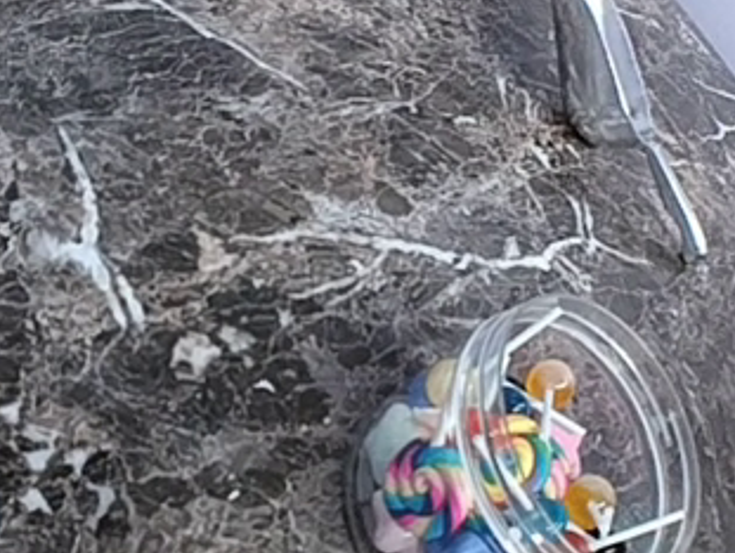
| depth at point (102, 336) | 21 cm |
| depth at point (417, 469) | 20 cm |
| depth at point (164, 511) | 19 cm |
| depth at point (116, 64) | 26 cm |
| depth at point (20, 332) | 19 cm |
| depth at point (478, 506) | 19 cm |
